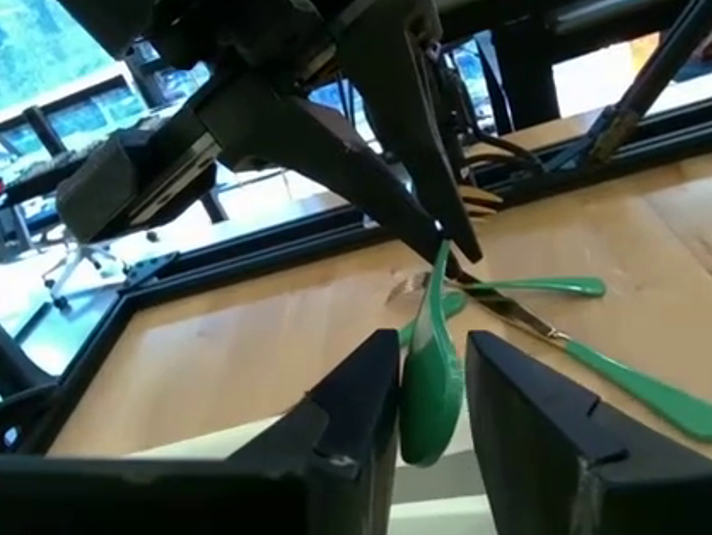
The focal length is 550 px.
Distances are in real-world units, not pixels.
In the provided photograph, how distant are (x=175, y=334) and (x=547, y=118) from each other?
0.631 m

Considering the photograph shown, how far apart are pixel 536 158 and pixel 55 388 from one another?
49.0 centimetres

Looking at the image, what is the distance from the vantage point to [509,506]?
0.256 ft

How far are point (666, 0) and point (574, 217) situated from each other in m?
0.463

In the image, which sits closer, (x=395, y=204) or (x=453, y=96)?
(x=395, y=204)

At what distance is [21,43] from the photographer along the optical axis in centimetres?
328.5

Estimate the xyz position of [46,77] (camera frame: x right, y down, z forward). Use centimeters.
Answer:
(-190.4, -116.8, 339.7)

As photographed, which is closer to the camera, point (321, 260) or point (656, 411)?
point (656, 411)

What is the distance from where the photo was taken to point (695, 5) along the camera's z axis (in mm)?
443

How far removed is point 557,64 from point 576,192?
1.269ft

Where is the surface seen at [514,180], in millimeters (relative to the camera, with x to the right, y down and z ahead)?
(150, -82, 519)

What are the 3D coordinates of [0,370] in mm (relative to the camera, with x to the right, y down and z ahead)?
(-1385, 400, 2167)

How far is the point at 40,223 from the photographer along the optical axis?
313.4 cm

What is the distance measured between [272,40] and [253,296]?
425 mm

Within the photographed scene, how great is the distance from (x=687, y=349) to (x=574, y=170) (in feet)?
0.746

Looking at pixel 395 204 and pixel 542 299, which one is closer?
pixel 395 204

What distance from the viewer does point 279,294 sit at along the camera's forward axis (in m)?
0.544

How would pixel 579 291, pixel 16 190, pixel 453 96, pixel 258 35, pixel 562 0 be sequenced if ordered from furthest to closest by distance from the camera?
1. pixel 16 190
2. pixel 562 0
3. pixel 453 96
4. pixel 579 291
5. pixel 258 35

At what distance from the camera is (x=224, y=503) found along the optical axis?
0.115ft

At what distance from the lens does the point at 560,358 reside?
35.3cm

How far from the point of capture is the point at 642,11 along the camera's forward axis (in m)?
0.736

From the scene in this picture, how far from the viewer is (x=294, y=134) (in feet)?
0.530

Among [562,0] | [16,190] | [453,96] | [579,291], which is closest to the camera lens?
[579,291]
